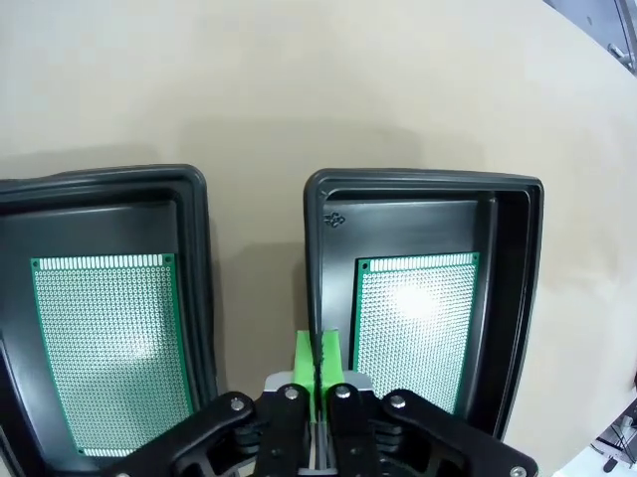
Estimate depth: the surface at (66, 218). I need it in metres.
0.146 m
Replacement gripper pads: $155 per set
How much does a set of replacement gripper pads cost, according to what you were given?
$155 per set
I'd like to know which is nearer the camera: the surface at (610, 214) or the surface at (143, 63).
the surface at (143, 63)
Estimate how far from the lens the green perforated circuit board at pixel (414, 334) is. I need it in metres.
0.174 m
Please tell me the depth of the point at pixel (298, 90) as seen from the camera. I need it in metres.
0.185 m
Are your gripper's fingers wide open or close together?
They are close together, with the tray's edge between them.
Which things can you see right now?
I can see two black trays, two green perforated boards, a pale tabletop and my gripper with green fingertips.
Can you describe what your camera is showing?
My gripper is over a pale table, at the edge of one of two black trays that each hold a green perforated circuit board.
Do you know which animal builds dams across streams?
Beavers build dams across streams using branches and mud.
